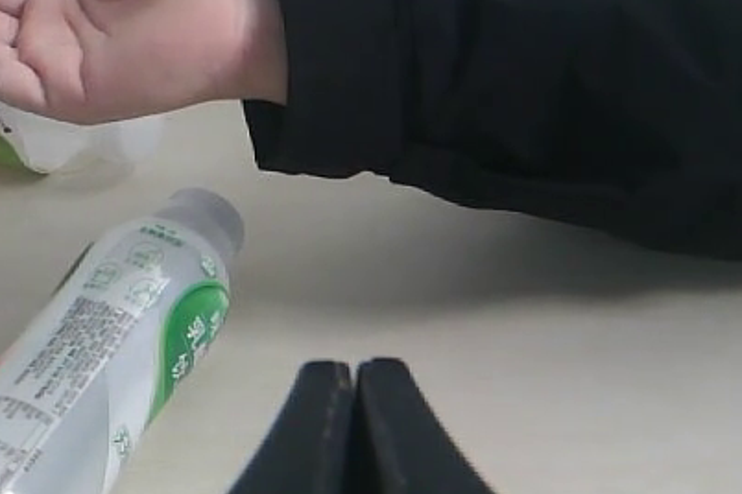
direction to move the black sleeve near <586, 91> to reach the frosted bottle near <59, 404>, left or right: left
The vertical direction in the picture that takes the black sleeve near <586, 91> to the frosted bottle near <59, 404> is down.
